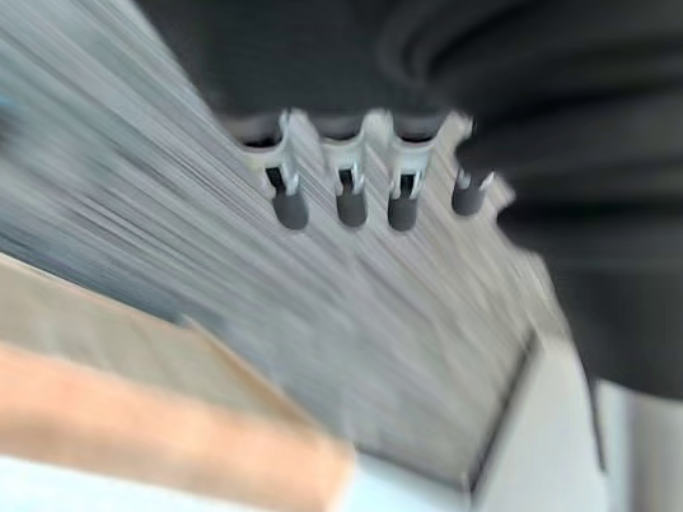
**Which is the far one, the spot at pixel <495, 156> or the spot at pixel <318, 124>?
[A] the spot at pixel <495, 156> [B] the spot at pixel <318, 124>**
B

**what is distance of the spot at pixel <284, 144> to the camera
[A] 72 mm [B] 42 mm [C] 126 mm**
C

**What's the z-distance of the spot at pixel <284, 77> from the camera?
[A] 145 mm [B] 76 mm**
B

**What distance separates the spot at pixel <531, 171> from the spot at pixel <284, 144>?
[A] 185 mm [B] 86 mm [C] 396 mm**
B

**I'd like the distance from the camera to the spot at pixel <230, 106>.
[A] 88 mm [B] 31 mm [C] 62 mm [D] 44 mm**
A

